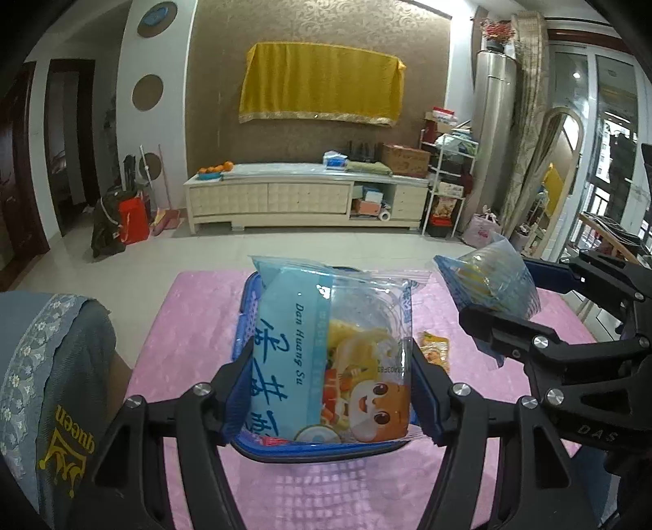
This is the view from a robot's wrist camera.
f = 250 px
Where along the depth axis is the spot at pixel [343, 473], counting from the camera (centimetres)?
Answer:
about 23.5 cm
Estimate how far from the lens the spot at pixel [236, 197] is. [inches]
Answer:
about 59.1 in
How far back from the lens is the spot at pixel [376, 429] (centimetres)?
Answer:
about 8.7 cm
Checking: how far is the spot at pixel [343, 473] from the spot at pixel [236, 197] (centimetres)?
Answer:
about 160.1 cm
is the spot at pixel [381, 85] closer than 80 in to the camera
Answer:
yes
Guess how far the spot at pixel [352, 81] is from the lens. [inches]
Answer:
about 54.8 in
